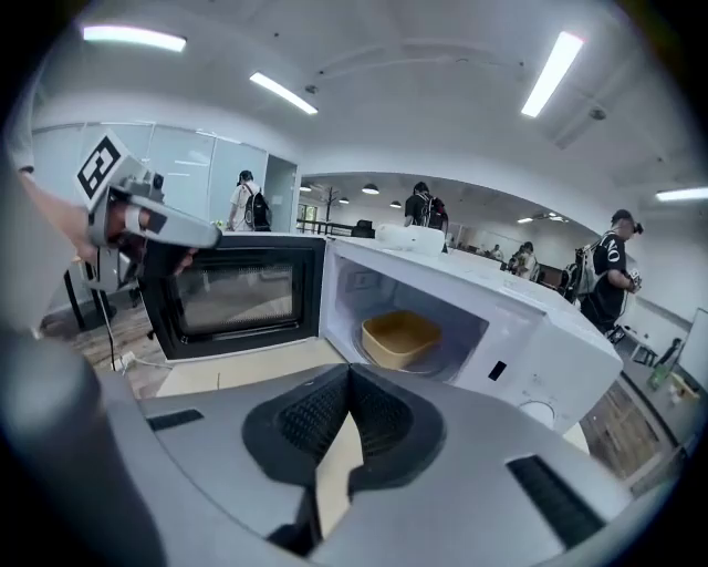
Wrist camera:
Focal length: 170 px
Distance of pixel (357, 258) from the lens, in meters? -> 0.28
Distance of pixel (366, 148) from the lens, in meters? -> 2.93
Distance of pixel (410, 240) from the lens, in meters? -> 0.25
